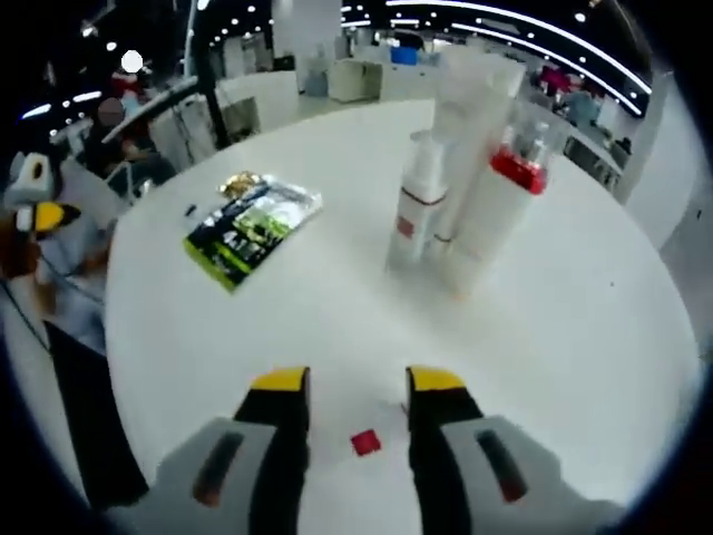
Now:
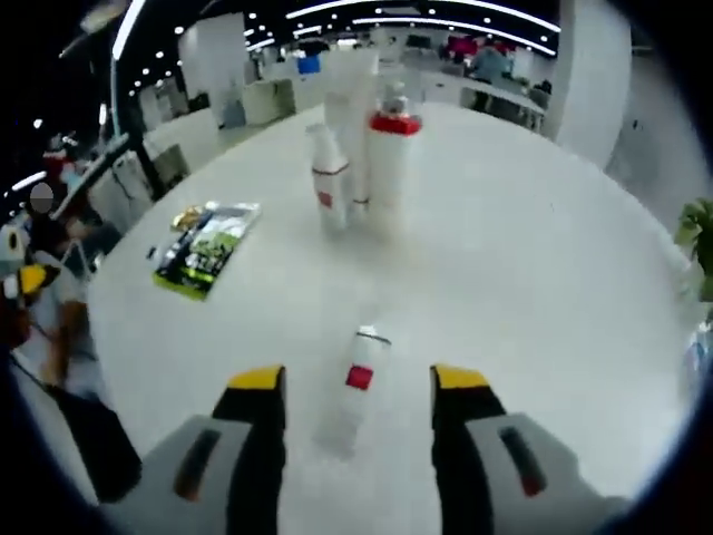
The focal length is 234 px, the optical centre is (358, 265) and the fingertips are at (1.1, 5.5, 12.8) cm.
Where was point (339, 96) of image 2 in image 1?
[458, 107]
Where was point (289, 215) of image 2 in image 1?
[351, 220]
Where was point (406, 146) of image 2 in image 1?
[523, 203]
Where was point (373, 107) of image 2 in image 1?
[499, 137]
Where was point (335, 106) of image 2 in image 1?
[451, 118]
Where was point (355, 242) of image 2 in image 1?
[420, 282]
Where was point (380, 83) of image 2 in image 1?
[516, 110]
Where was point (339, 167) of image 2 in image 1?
[436, 198]
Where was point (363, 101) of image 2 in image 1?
[487, 124]
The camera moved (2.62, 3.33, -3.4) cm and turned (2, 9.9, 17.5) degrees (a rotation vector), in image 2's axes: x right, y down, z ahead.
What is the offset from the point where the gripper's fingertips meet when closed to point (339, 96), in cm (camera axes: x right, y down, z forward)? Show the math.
In image 1: (458, 107)
Lens distortion: too large to triangulate
Estimated depth ≈ 16.0 cm
Right of the camera ≈ -1.6 cm
Down from the camera ≈ -14.3 cm
From the fingertips = (right, down, depth) − fingertips = (-1.6, -14.3, 16.0) − (1.1, 5.5, 12.8) = (-2.7, -19.8, 3.2) cm
Between the fingers? no
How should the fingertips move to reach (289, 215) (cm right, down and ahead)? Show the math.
In image 1: (351, 220)
Lens distortion: too large to triangulate
Estimated depth ≈ 29.2 cm
Right of the camera ≈ -9.0 cm
Down from the camera ≈ -6.5 cm
From the fingertips = (right, down, depth) − fingertips = (-9.0, -6.5, 29.2) − (1.1, 5.5, 12.8) = (-10.1, -12.0, 16.4) cm
Between the fingers? no
